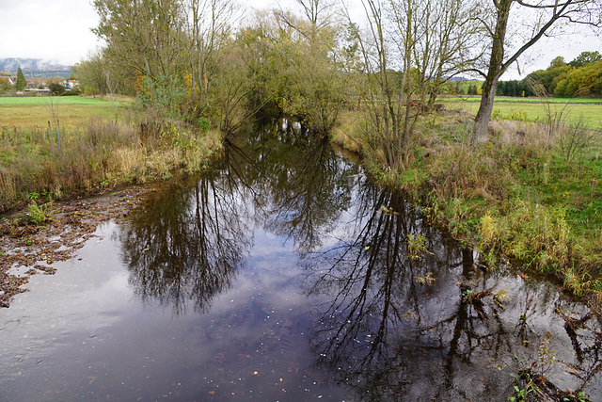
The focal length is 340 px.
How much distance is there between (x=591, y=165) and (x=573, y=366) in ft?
26.1

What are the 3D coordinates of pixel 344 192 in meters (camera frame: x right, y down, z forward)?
(1.68, -0.32, 13.00)

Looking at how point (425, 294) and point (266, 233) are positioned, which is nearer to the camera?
point (425, 294)

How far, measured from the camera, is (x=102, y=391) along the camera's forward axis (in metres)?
4.12

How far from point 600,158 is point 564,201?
10.3ft

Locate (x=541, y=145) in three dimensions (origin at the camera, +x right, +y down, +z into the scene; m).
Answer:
(8.16, -1.88, 11.52)

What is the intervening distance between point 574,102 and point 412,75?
21338 mm

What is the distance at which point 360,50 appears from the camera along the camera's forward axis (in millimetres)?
14391

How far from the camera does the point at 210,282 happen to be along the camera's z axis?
666cm

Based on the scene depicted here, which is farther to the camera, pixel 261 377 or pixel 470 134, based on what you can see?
pixel 470 134

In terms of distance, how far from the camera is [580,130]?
1066 centimetres

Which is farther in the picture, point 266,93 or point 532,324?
point 266,93

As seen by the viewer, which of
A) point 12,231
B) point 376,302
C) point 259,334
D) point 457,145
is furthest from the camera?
point 457,145

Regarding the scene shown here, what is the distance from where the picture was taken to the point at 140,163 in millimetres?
13227

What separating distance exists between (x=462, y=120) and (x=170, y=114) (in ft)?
41.5

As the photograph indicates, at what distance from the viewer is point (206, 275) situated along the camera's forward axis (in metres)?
6.92

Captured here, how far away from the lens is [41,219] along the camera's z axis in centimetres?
851

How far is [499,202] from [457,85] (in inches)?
240

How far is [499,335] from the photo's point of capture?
17.1 ft

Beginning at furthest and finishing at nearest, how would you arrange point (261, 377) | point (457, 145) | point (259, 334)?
point (457, 145) → point (259, 334) → point (261, 377)

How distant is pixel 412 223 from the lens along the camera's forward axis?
980 cm

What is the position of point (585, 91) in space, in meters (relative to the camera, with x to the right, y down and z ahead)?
(8.34, -3.20, 9.95)

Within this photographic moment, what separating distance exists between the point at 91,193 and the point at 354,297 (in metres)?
9.37
